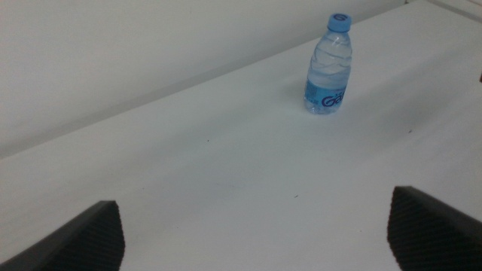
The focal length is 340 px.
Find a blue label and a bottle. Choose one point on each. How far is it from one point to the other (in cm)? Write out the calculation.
Blue label: at (327, 98), depth ~ 55.2 cm
Bottle: at (328, 71), depth ~ 51.8 cm
Difference across the image ~ 3.7 cm
Depth difference = 55.2 - 51.8 = 3.4 cm
Straight-line distance = sqrt(difference across the image**2 + depth difference**2) = sqrt(3.7**2 + 3.4**2) = 5.0 cm
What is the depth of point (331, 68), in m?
0.51
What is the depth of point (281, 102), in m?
0.61
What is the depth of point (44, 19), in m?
0.48
